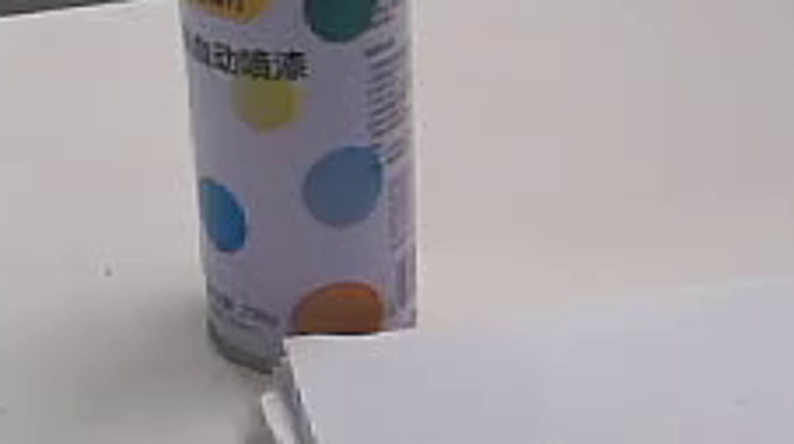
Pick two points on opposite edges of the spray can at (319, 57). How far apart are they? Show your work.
Actual size ≈ 5.5 cm
Opposite edges: (192, 69), (408, 50)
Size in pixels = √((408 - 192)² + (69 - 50)²) = 217 px
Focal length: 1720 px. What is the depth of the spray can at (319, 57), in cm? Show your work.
Distance = focal length · actual size / size in pixels = 1720 · 5.5 / 217 = 43.6 cm
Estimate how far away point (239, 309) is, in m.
0.47
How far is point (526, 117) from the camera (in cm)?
61.2
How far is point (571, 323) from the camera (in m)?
0.49
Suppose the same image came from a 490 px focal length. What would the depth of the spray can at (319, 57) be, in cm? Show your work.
Distance = focal length · actual size / size in pixels = 490 · 5.5 / 217 = 12.4 cm
